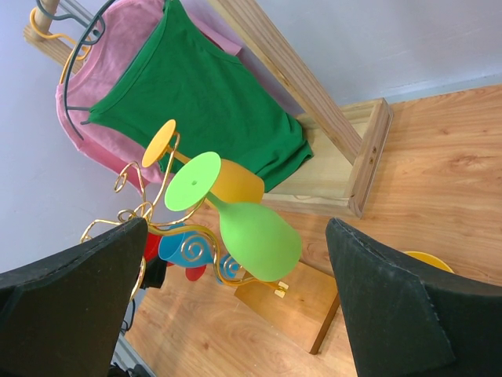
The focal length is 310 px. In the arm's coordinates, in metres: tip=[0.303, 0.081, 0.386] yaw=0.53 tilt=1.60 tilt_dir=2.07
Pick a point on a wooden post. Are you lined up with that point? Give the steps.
Wooden post: pixel (245, 15)
Spot straight below the gripper: (445, 368)
Gap right in the image ≈ -0.006 m
Gap up in the image ≈ 0.328 m
Image right, in the arm's axes = (cos(yaw), sin(yaw)) = (cos(0.53), sin(0.53)) = (0.863, 0.506)
Image up, in the arm's axes = (-sin(yaw), cos(yaw)) = (-0.506, 0.863)
Move = gap right * image right + gap up * image up = -0.006 * (0.863, 0.506) + 0.328 * (-0.506, 0.863) = (-0.171, 0.280) m
Goal = tip + move = (0.303, 0.081) + (-0.171, 0.280) = (0.132, 0.361) m
Distance to move = sqrt((-0.171)^2 + 0.280^2) = 0.328 m
Lined up (within 0.02 m)? 0.328 >= 0.02, so no
